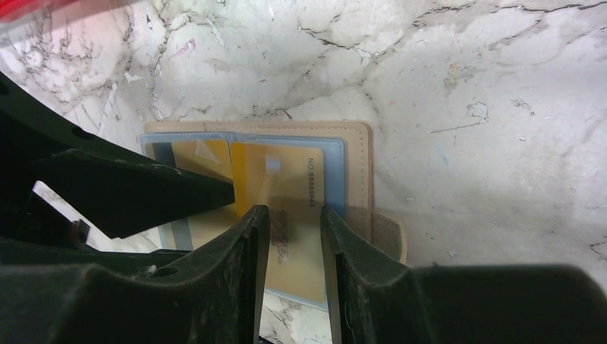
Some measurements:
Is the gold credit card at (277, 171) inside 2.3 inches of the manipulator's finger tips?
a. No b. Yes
b
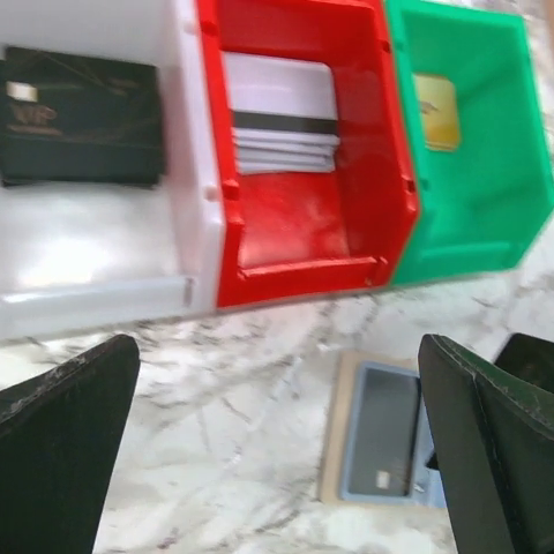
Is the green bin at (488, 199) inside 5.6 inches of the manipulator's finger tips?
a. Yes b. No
b
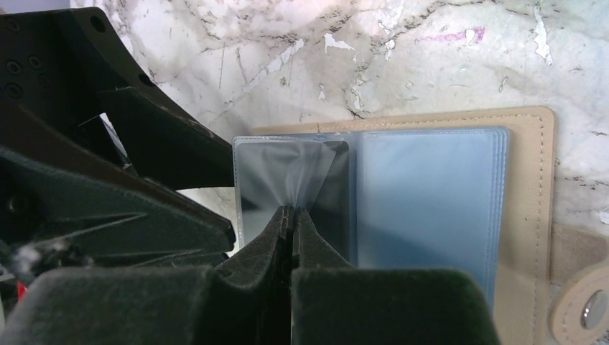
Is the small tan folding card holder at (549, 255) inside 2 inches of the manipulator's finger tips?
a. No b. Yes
a
